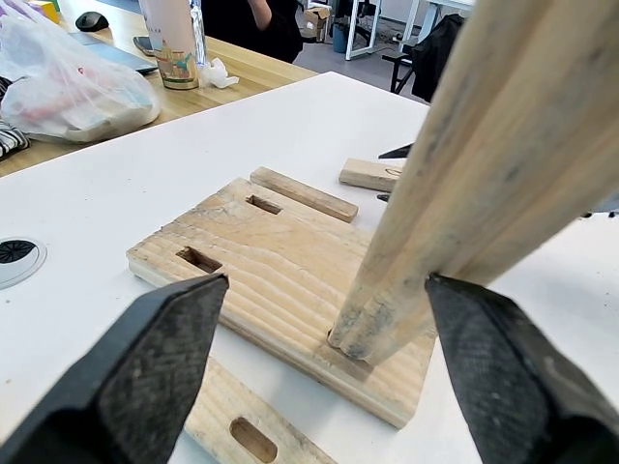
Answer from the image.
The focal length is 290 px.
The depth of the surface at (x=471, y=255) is 8.8cm.
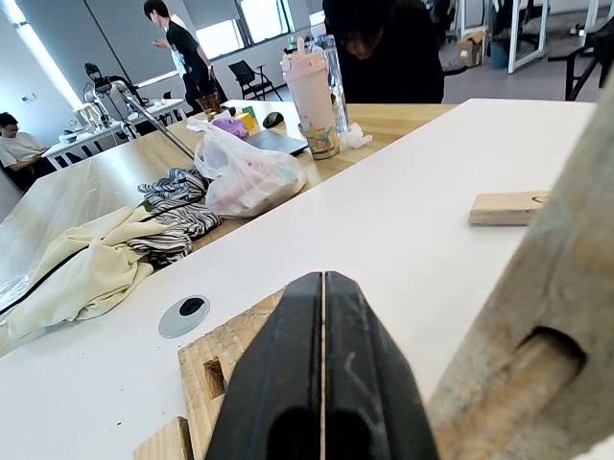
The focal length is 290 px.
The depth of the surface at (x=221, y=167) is 47.6cm.
